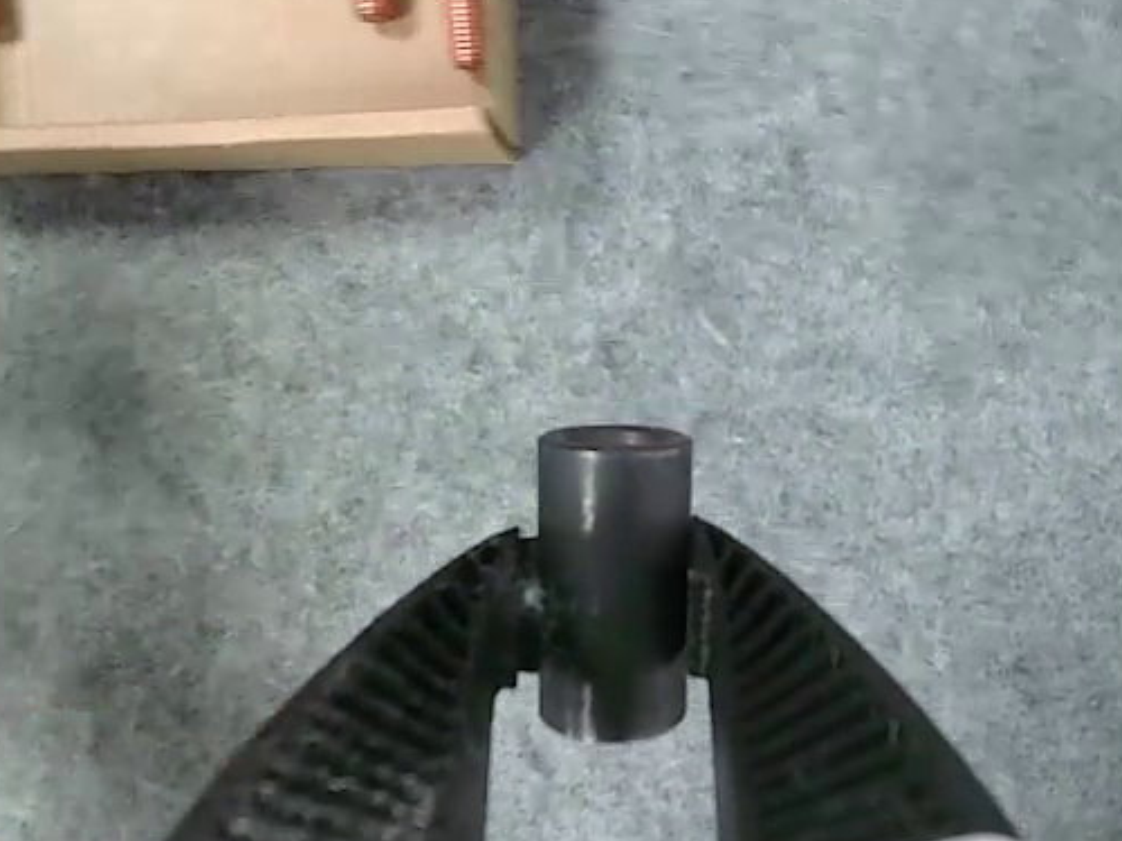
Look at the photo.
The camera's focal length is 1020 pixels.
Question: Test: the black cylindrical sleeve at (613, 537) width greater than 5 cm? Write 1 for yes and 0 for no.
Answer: 0

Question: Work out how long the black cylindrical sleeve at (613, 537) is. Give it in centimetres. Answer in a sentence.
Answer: The object referred to as the black cylindrical sleeve at (613, 537) is roughly 3.9 cm long.

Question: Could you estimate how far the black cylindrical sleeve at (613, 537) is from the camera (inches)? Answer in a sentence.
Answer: Relative to the camera, the black cylindrical sleeve at (613, 537) sits at a depth of 4.8 in.

